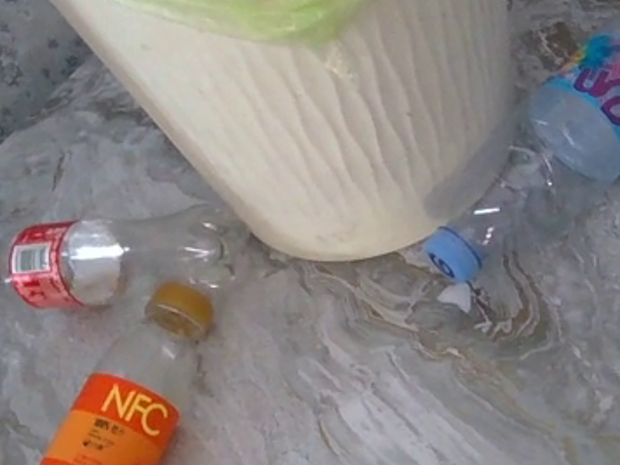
Tell me if the point at (399, 307) is farther away than the bin at (349, 131).
yes
What depth does the camera see the blue-labelled bottle at (596, 96) at in cm?
36.3cm
Which one is closer to the lens, the red-labelled bottle at (67, 262) or the point at (453, 394), in this image?
the point at (453, 394)
Checking: how far is the orange-labelled bottle at (107, 448) from my camera right now in cm?
36.2cm
